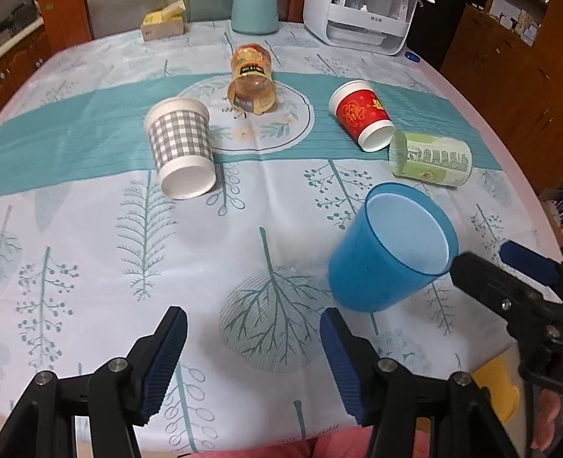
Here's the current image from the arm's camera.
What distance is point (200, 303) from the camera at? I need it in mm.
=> 220
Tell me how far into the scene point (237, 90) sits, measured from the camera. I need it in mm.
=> 355
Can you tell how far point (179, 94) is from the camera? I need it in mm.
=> 374
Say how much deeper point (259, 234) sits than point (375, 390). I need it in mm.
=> 192
